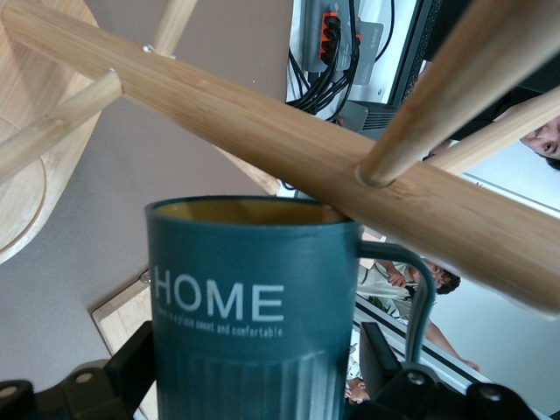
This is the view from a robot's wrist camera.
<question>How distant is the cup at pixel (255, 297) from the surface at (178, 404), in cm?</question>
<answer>Close to 5.0 cm.</answer>
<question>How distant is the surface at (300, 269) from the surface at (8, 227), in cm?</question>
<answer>Close to 25.3 cm.</answer>
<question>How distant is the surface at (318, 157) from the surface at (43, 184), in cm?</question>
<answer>Close to 24.0 cm.</answer>
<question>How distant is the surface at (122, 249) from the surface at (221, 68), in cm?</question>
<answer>Close to 21.8 cm.</answer>
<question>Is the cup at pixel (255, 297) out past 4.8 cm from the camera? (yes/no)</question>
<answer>yes</answer>
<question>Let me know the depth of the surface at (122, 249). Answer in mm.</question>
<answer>Its depth is about 359 mm.</answer>
